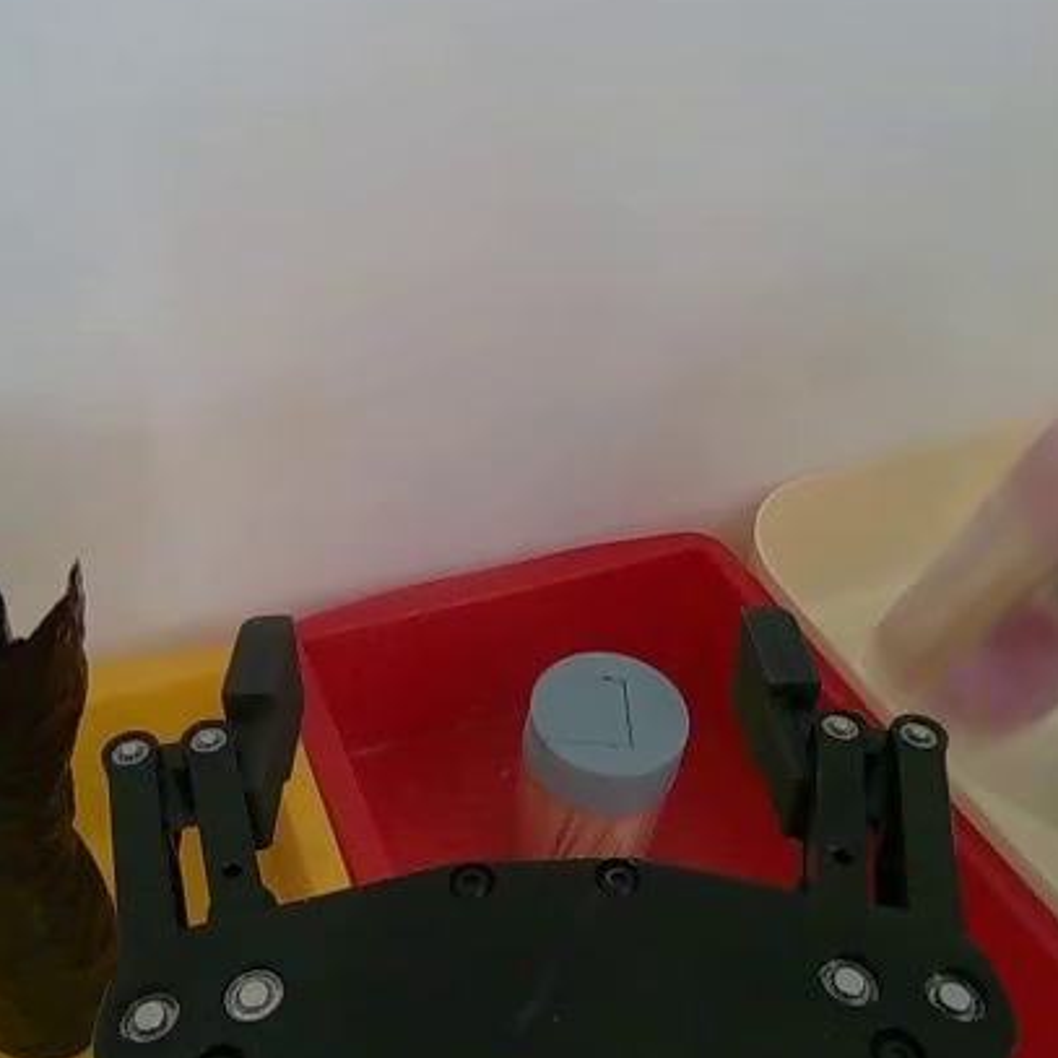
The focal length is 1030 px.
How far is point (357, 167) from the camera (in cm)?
28.5
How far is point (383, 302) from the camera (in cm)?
31.3
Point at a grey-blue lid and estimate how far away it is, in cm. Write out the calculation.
Location: (609, 718)
Endpoints: (528, 714), (682, 752)
Size in the image = √((682 − 528)² + (752 − 714)²) = 159 px
True size ≈ 4.8 cm
Depth = focal length × true size / size in the image = 1030 × 4.8 / 159 = 31.1 cm
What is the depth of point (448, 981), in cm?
9.7
